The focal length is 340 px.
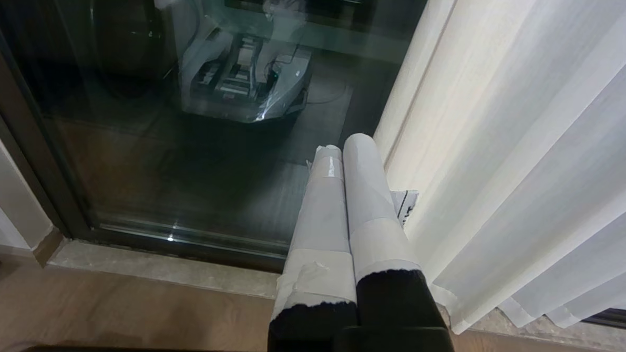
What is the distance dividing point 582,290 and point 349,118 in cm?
75.1

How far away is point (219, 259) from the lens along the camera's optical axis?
1.02 m

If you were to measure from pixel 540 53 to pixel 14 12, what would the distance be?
0.83 metres

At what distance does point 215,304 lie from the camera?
950mm

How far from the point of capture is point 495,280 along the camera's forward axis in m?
0.84

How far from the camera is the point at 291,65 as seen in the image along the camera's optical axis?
60.7cm

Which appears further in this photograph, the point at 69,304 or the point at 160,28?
the point at 69,304

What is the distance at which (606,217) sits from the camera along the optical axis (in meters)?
0.60

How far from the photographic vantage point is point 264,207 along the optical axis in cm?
89.2

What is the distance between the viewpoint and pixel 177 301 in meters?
0.94

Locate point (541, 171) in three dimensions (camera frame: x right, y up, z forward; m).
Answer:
(0.432, 0.009, 0.636)

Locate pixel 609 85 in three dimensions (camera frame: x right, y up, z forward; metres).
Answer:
(0.445, 0.136, 0.504)

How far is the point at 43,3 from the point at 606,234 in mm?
1195

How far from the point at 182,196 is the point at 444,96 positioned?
0.71 m

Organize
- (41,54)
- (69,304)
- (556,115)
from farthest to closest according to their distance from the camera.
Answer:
1. (69,304)
2. (41,54)
3. (556,115)

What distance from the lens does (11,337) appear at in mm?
833

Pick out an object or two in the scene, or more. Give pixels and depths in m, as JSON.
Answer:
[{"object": "stone sill", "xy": [161, 270], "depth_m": 0.992}]

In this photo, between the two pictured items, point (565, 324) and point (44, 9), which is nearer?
point (44, 9)
